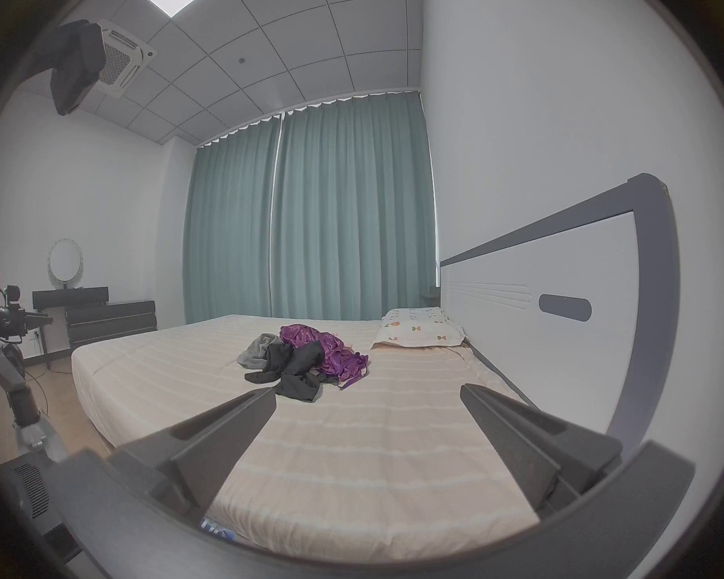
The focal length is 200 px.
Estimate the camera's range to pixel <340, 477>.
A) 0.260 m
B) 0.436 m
A) 0.260 m

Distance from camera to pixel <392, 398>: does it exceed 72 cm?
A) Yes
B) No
B) No

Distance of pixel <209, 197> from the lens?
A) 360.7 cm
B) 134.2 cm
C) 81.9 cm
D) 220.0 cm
D) 220.0 cm

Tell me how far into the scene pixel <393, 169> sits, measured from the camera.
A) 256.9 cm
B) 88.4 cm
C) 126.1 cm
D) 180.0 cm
D) 180.0 cm

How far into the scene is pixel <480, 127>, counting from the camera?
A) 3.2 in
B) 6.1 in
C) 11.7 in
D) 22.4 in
D) 22.4 in

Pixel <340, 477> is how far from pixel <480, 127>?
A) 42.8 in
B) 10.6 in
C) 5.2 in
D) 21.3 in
A) 42.8 in

